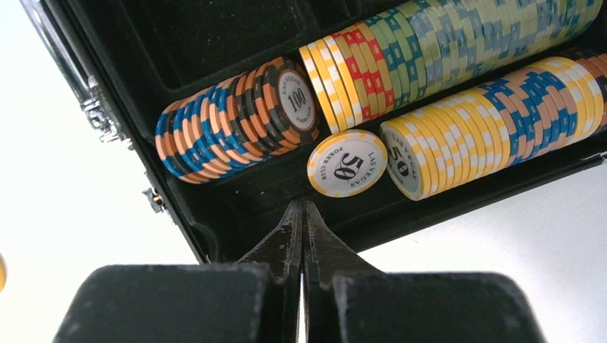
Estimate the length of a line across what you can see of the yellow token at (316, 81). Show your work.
Physical size ≈ 3.7 cm
Endpoints: (302, 46), (336, 132)
Size in pixels = √((336 − 302)² + (132 − 46)²) = 92 px
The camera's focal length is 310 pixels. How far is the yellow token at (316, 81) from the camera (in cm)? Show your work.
Distance = focal length × physical size ÷ size in pixels = 310 × 3.7 ÷ 92 = 12.5 cm
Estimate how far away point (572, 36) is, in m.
0.121
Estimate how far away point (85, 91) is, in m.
0.157
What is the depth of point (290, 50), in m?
0.134
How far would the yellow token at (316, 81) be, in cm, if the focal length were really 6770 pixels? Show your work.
Distance = focal length × physical size ÷ size in pixels = 6770 × 3.7 ÷ 92 = 272.3 cm
